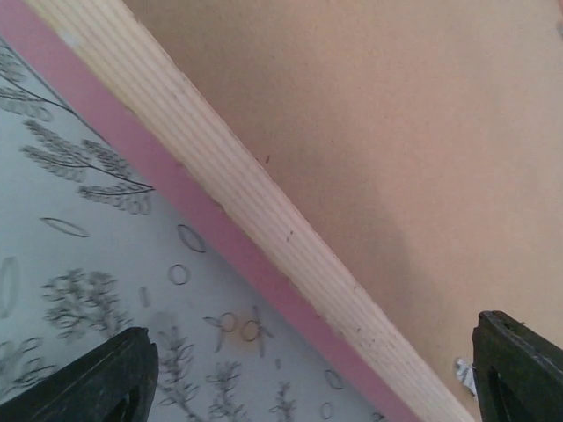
Where should a robot be, right or left of the pink bar at (14, 21), to pull it away from the side edge of the picture it's nearest? Format: JSON
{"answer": "right"}
For someone behind the camera facing the same way, is the pink bar at (14, 21) on their left-hand side? Format: JSON
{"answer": "yes"}
